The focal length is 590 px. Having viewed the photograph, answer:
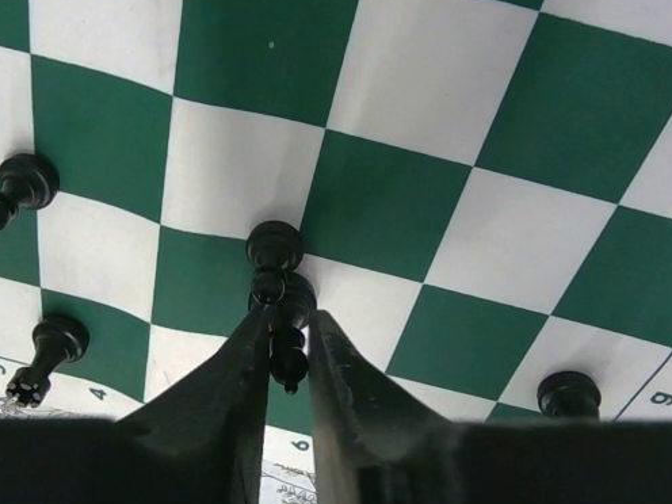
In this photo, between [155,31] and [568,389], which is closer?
[155,31]

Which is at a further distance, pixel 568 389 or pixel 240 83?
pixel 568 389

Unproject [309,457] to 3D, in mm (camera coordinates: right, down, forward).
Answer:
(-10, 73, 210)

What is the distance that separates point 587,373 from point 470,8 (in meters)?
0.11

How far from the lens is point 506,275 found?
16.2 centimetres

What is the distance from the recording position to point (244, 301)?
17.2 centimetres

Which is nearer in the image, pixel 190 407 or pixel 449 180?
pixel 190 407

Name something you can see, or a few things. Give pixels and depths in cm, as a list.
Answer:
- board (526, 98): 13.4 cm
- black chessman (275, 245): 15.3 cm

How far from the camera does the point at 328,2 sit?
0.12 m

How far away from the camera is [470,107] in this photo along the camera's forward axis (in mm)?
136

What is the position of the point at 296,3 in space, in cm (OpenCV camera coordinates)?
(-0.9, -5.3, 12.5)

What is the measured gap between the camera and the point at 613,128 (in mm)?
137

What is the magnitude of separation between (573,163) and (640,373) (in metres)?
0.07

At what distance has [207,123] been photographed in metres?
0.14

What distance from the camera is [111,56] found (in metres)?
0.13

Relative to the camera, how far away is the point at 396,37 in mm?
128

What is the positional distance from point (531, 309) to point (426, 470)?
0.14 meters

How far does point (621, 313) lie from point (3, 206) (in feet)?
0.54
